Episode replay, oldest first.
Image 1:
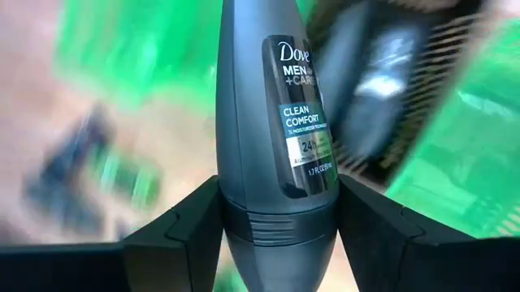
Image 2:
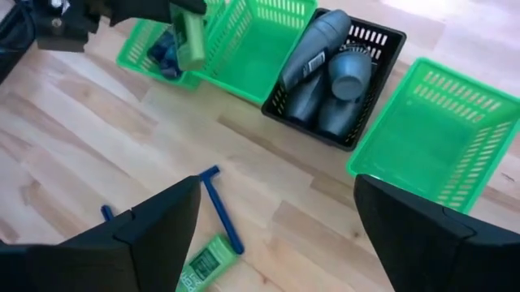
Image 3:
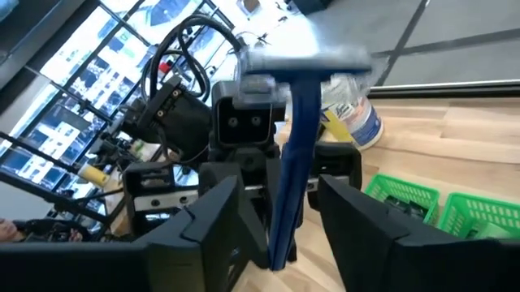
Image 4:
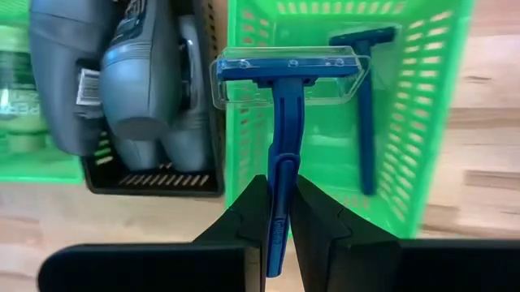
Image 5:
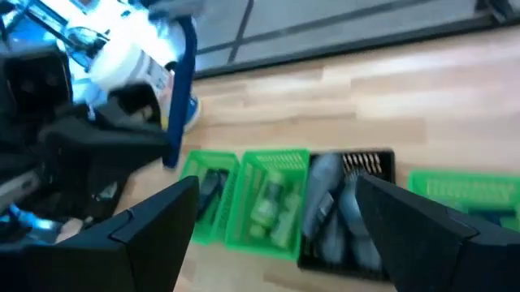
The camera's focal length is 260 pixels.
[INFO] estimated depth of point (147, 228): 6.5 cm
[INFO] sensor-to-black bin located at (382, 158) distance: 33.8 cm
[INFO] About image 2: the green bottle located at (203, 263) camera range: 30.7 cm
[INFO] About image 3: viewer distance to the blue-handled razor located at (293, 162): 8.9 cm
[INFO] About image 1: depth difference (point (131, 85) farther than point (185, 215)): 23.3 cm
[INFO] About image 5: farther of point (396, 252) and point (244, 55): point (244, 55)
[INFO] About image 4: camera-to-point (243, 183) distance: 17.7 cm
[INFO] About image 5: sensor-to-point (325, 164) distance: 34.1 cm
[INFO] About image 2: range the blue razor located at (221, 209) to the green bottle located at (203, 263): 6.6 cm
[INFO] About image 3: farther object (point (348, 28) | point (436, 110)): point (348, 28)
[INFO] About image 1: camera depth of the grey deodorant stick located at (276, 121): 8.0 cm
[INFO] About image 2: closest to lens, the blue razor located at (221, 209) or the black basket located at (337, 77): the black basket
